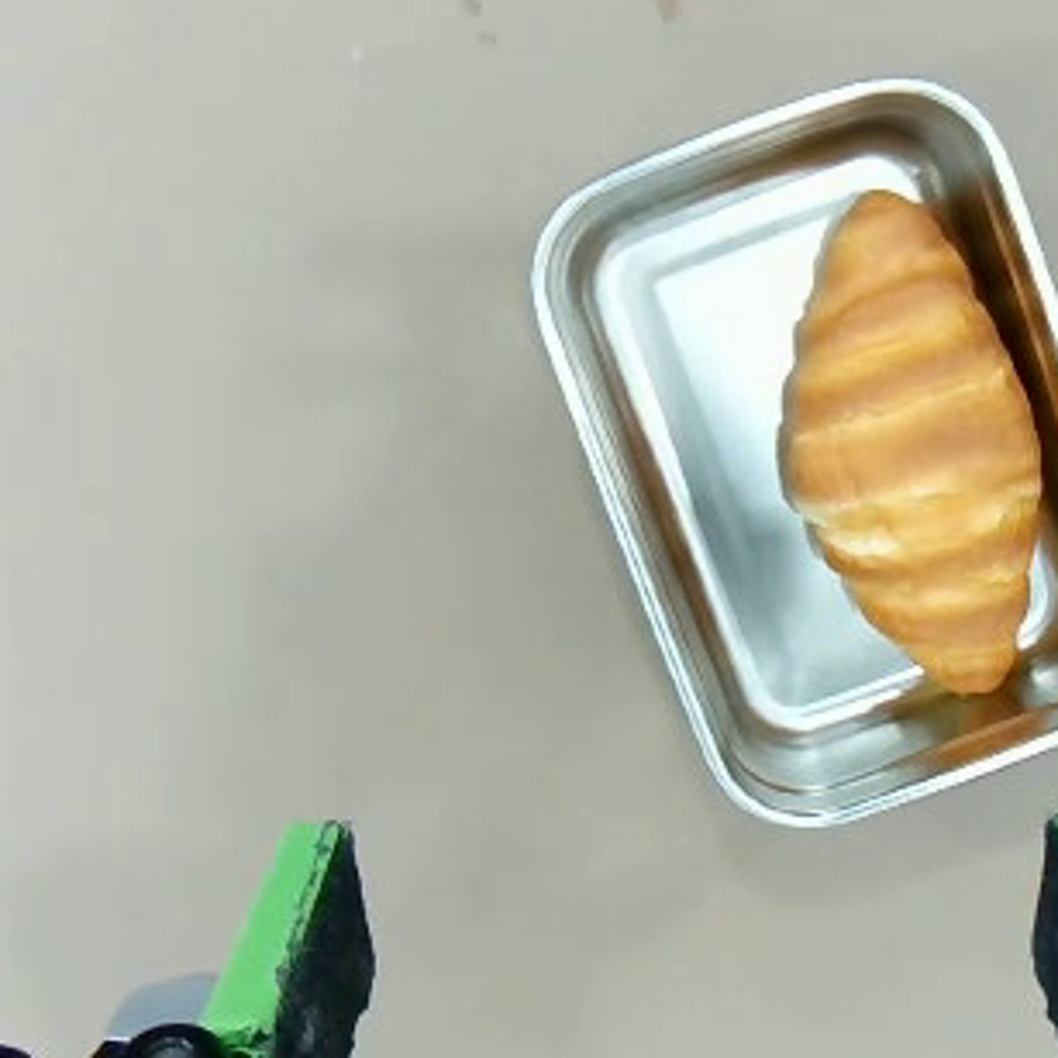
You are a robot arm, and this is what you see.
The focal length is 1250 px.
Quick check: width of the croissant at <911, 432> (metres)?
Probably around 0.07 m.
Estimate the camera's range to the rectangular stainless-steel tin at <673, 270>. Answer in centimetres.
The depth is 36 cm.
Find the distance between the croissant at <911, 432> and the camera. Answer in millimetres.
The depth is 328 mm.
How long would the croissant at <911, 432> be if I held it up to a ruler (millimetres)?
Roughly 127 mm.
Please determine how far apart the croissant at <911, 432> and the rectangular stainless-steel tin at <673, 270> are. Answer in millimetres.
About 88 mm.
